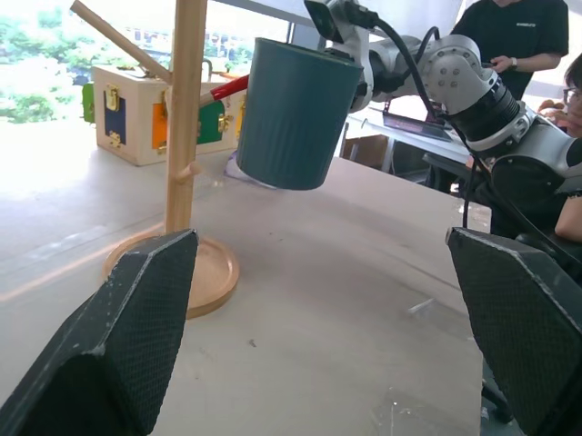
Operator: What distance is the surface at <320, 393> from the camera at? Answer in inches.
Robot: 10 inches
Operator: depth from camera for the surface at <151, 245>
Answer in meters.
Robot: 0.08 meters
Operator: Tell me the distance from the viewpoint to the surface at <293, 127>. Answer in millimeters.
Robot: 305 millimeters
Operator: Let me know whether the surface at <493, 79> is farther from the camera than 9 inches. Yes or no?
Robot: yes
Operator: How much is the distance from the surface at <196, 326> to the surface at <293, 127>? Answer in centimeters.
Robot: 18 centimeters
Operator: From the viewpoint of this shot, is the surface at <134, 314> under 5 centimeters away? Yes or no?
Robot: no
